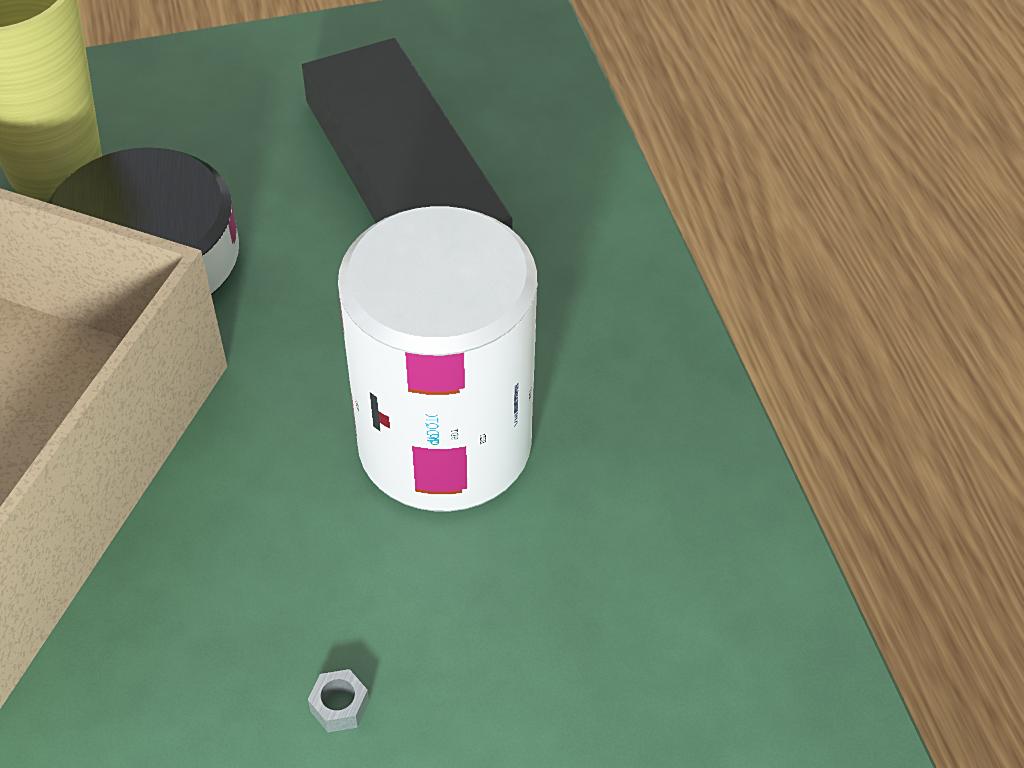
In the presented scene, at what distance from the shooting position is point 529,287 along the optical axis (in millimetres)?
537

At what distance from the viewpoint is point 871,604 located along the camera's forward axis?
143.9 centimetres

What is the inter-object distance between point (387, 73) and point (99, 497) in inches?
10.89

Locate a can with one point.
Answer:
(440, 355)

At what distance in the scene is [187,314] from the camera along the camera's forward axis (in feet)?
1.962

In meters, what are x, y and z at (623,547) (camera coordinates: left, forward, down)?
(-0.045, 0.595, 0.067)

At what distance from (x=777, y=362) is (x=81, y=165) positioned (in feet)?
3.460

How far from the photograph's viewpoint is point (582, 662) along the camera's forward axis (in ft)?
1.845

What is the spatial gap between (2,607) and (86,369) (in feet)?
0.482

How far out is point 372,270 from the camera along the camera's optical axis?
0.539 metres

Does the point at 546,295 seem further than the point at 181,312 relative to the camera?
Yes

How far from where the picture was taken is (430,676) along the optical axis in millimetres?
558

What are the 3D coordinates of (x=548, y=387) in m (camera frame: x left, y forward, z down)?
(-0.016, 0.646, 0.002)

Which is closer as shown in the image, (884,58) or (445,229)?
(445,229)

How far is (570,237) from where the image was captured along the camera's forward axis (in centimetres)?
70.3

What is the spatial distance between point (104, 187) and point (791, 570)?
352 millimetres

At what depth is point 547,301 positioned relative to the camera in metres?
0.677

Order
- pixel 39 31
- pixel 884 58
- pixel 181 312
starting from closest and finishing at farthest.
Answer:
pixel 181 312, pixel 39 31, pixel 884 58
